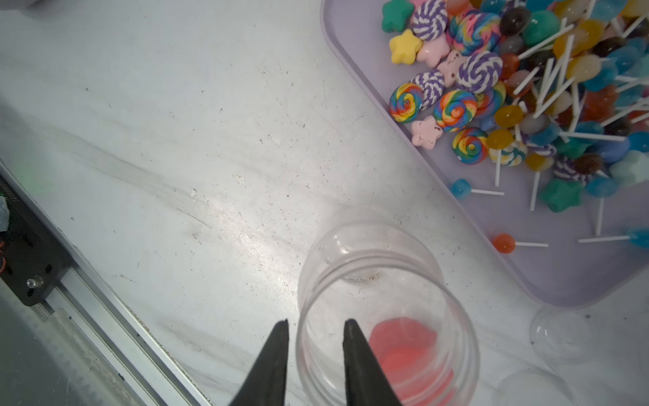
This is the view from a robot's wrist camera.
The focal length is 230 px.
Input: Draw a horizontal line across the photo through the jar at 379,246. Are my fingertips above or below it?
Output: Below.
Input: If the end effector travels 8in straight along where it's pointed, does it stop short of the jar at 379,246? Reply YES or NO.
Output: NO.
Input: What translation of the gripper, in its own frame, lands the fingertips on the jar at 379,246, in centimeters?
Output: 5.5cm to the right / 3.3cm down / 10.1cm forward.
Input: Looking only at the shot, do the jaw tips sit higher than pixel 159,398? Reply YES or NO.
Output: YES.
